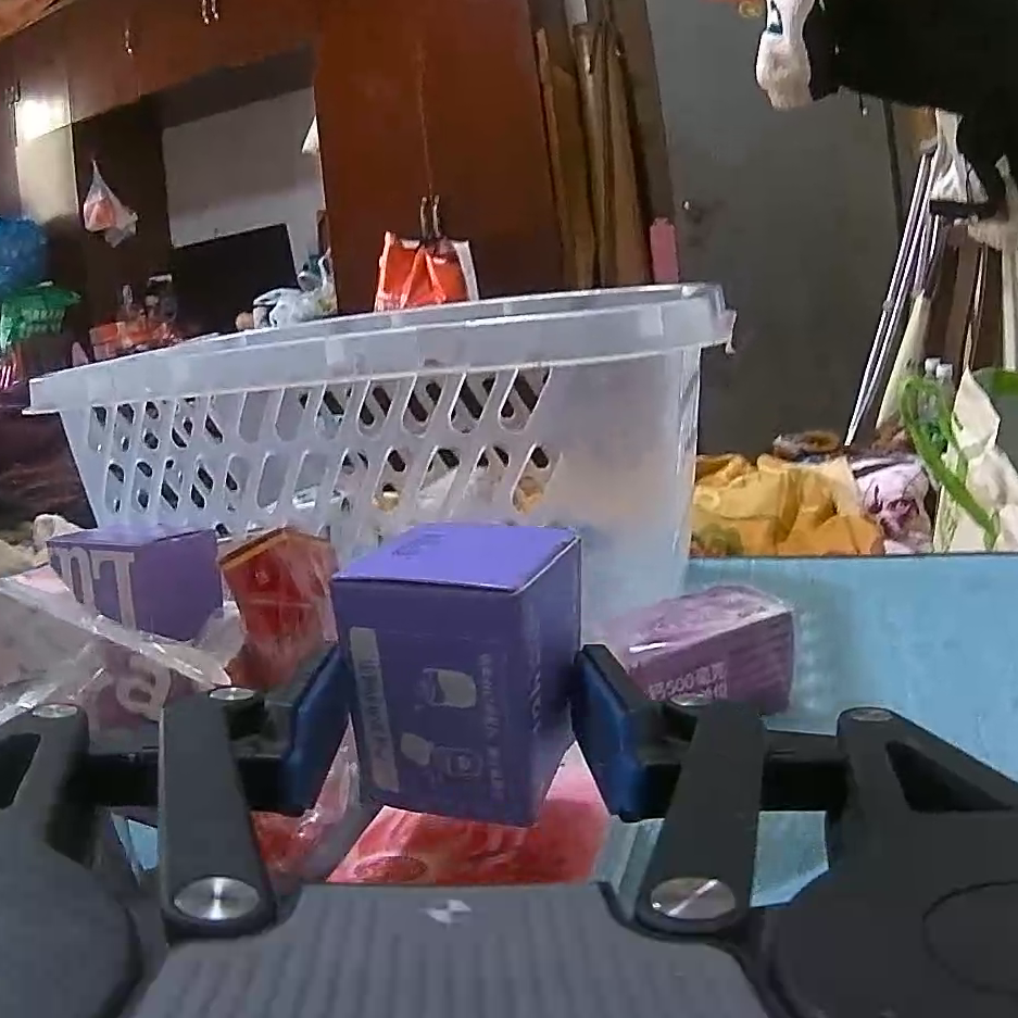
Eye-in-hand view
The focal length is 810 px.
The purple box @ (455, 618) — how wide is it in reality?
Around 34 millimetres, I'd say.

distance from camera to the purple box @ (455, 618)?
Close to 118 millimetres.

